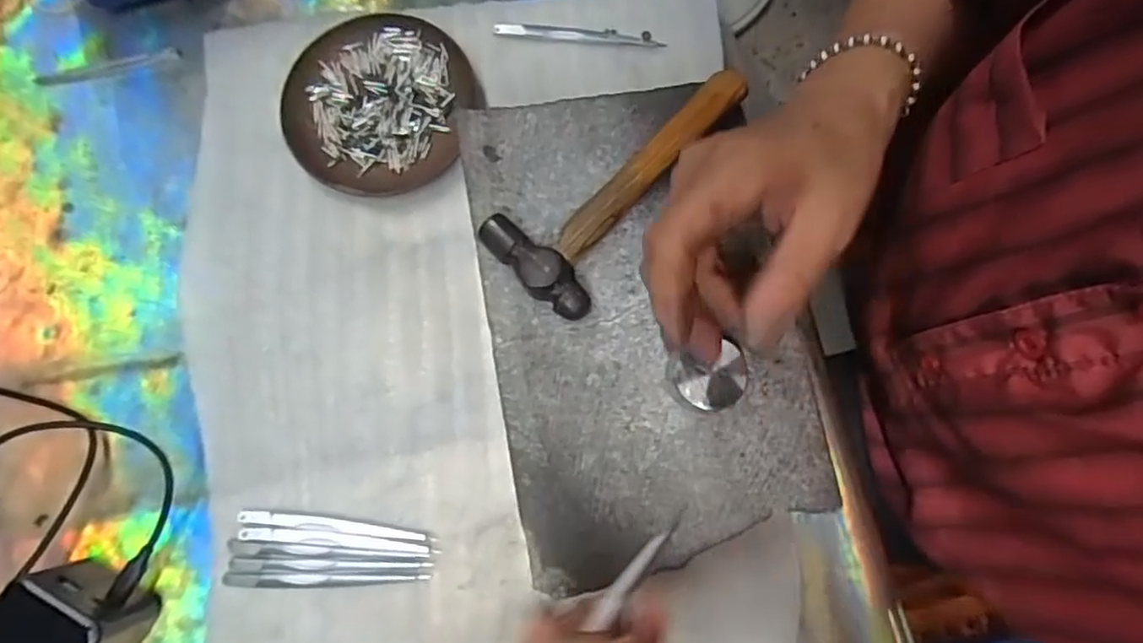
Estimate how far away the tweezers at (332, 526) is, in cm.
35.5
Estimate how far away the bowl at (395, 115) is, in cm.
39.4
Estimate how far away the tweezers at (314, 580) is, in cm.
34.9
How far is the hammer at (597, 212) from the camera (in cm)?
32.5
